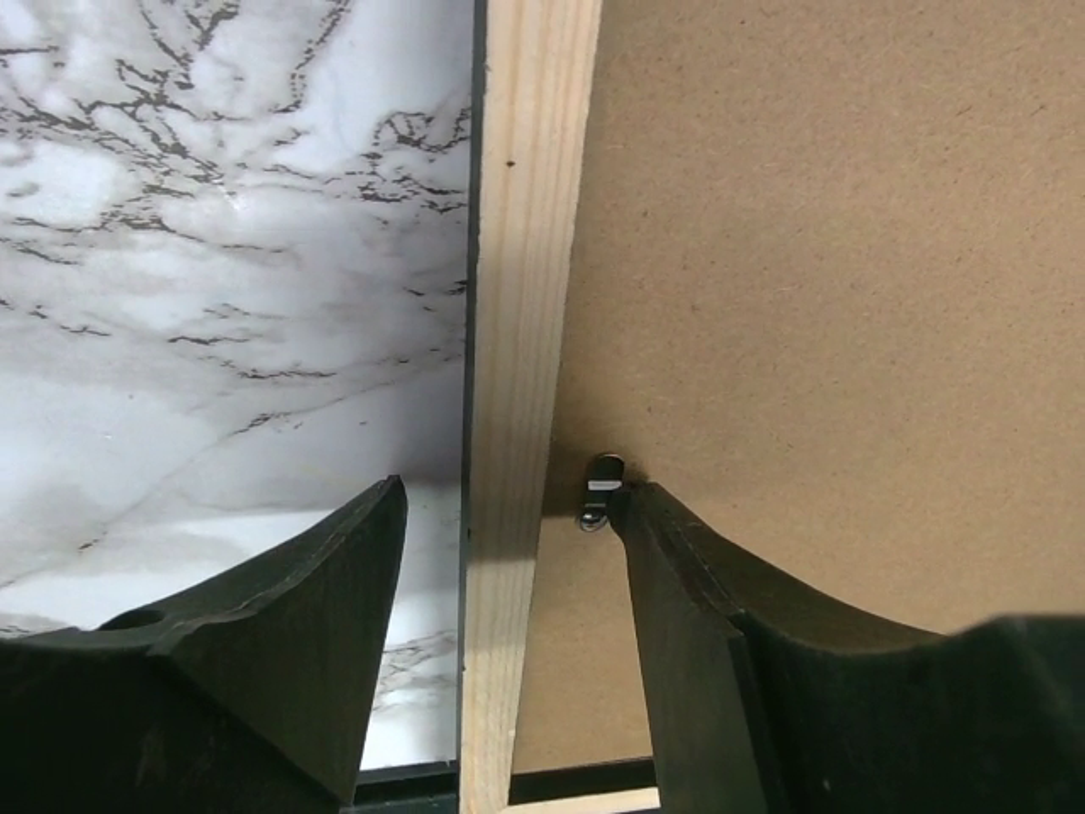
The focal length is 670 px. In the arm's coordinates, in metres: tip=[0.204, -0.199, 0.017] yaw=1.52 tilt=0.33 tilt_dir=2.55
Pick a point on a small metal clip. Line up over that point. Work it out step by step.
Small metal clip: pixel (607, 467)
Where the gripper would land: (518, 498)
Gap right in the picture ≈ 0.021 m
Gap up in the picture ≈ 0.006 m
Picture right, in the arm's axes = (cos(yaw), sin(yaw)) = (cos(1.52), sin(1.52)) = (0.051, 0.999)
Picture up, in the arm's axes = (-sin(yaw), cos(yaw)) = (-0.999, 0.051)
Move = gap right · picture right + gap up · picture up = 0.021 · (0.051, 0.999) + 0.006 · (-0.999, 0.051) = (-0.005, 0.021) m
Target = tip + move = (0.204, -0.199) + (-0.005, 0.021) = (0.199, -0.178) m
Distance to move = √((-0.005)² + 0.021²) = 0.022 m
Already lined up (within 0.02 m)? 0.022 ≥ 0.02, so no
